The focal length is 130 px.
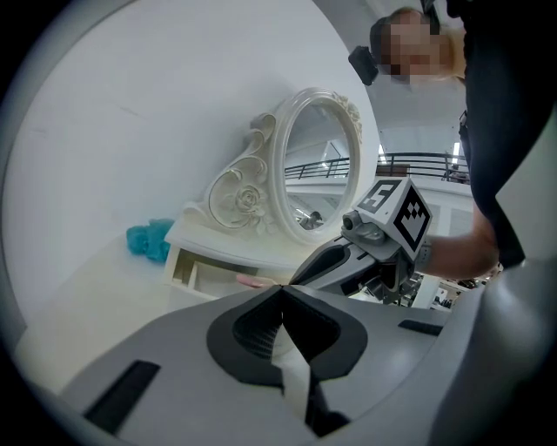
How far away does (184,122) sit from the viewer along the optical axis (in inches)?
8.63

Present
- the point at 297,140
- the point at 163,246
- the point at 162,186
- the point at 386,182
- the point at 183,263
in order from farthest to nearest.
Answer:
the point at 297,140, the point at 162,186, the point at 163,246, the point at 183,263, the point at 386,182

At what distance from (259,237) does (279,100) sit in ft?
1.460

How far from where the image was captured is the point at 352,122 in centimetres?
50.0

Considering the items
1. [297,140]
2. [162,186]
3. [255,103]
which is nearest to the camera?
[162,186]

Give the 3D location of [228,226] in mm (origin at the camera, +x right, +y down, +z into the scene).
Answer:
(-120, 9, 295)

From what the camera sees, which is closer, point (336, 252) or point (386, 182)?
point (386, 182)

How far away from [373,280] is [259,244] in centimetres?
28.3

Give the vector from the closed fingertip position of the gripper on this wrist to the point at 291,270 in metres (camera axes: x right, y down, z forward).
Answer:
(0.019, 0.054, 0.169)

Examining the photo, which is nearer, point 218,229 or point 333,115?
point 218,229

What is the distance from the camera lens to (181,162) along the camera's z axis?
241mm

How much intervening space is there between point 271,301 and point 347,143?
792 millimetres

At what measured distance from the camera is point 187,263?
17.1 cm

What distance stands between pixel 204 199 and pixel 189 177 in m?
0.069

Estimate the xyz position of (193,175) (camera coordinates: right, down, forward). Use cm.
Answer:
(-19.9, -10.7, 26.2)

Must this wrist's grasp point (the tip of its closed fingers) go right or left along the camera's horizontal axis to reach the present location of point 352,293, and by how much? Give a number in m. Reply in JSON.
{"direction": "right", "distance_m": 0.077}

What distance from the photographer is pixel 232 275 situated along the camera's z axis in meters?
0.203

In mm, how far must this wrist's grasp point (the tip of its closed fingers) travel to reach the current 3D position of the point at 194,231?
187

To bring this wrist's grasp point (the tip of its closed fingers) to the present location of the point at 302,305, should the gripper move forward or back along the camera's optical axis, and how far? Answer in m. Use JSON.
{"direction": "back", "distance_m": 0.035}

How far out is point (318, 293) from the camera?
0.088 metres

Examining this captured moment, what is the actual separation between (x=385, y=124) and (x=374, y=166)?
3.884 m

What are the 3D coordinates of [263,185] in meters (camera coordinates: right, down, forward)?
(-0.043, -0.093, 0.330)

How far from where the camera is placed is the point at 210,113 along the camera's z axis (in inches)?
9.74

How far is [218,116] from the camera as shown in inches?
10.29

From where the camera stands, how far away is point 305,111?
0.385m

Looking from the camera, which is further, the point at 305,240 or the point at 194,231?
the point at 305,240

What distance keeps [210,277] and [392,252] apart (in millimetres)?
241
